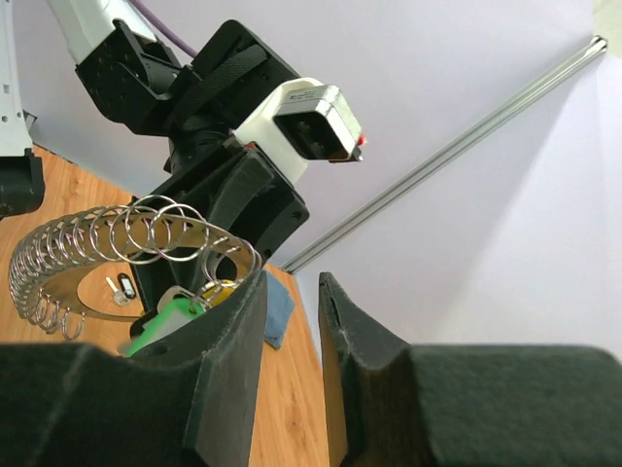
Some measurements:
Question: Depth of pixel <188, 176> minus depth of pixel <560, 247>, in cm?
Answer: -51.1

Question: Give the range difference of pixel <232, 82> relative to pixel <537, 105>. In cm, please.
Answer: -62.1

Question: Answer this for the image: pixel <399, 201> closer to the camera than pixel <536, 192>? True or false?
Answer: False

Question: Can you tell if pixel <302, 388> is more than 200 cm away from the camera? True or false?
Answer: False

